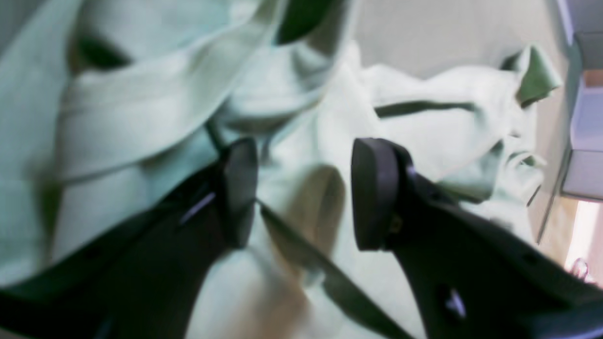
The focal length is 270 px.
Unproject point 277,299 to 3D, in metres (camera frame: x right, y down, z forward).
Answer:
(-0.013, 0.070, 0.142)

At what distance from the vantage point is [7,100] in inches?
3.25

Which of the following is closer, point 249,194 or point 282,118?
point 249,194

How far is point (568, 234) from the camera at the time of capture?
561 millimetres

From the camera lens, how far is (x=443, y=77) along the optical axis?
213 millimetres

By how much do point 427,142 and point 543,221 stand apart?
0.463 metres

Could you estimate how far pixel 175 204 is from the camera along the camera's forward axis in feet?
0.249

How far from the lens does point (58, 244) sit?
9.0 centimetres

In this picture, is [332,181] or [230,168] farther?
[332,181]

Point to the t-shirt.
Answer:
(135, 115)

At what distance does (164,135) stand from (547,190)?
0.590 meters

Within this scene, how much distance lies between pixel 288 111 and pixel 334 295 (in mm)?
116

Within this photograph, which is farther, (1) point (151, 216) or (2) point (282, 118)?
(2) point (282, 118)

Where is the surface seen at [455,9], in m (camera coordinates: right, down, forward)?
(0.129, -0.135, 0.218)

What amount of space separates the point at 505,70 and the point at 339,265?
0.951ft

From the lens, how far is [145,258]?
6.1 cm

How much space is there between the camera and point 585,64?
1.701ft

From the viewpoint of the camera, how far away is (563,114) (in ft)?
1.499
